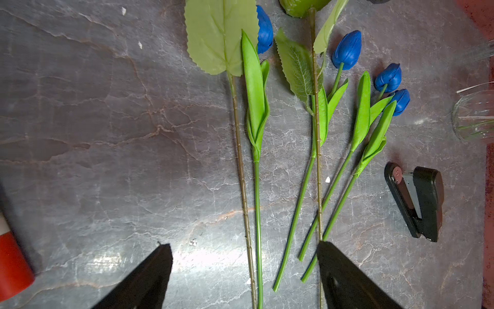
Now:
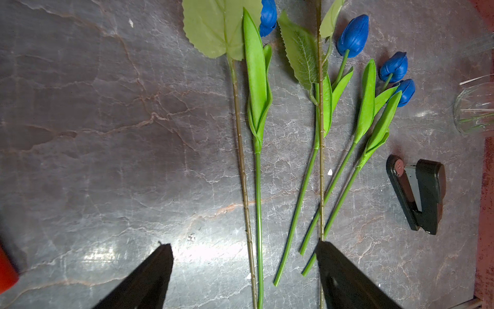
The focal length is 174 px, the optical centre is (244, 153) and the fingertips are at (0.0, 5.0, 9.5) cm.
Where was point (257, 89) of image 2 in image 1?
[255, 102]
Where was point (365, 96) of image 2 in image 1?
[360, 106]
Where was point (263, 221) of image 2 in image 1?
[262, 227]
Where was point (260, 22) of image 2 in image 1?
[257, 41]
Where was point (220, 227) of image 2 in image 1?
[220, 233]
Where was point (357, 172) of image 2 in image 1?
[355, 180]
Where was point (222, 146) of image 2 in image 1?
[223, 156]
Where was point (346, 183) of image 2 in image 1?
[344, 190]
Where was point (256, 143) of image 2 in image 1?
[254, 152]
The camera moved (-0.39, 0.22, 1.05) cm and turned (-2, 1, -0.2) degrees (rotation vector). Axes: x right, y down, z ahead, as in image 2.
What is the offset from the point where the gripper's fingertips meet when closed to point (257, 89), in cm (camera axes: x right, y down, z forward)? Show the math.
Match in image 1: (255, 102)
Lens distortion: small
With the camera's turn undone = (255, 102) rotated by (2, -1, 0.2) degrees = (252, 95)
Disparity in y = 95 - 89 = 6 px, too small to triangulate
Estimated depth ≈ 17.2 cm
Right of the camera ≈ 1.2 cm
Down from the camera ≈ -5.9 cm
Offset = (right, down, depth) - fingertips = (1.2, -5.9, 17.2) - (0.0, 5.0, 9.5) = (1.2, -10.9, 7.7) cm
If I closed now, would that point be between the fingertips? no
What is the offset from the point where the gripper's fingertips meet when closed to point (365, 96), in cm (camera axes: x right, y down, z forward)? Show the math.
Match in image 1: (360, 106)
Lens distortion: small
With the camera's turn undone = (360, 106) rotated by (2, -1, 0.2) degrees = (357, 100)
Disparity in x = 357 - 365 = -8 px, too small to triangulate
Estimated depth ≈ 24.7 cm
Right of the camera ≈ 17.2 cm
Down from the camera ≈ -7.6 cm
Offset = (right, down, depth) - fingertips = (17.2, -7.6, 24.7) - (0.0, 5.0, 9.5) = (17.2, -12.6, 15.2) cm
If I closed now, would that point be between the fingertips? no
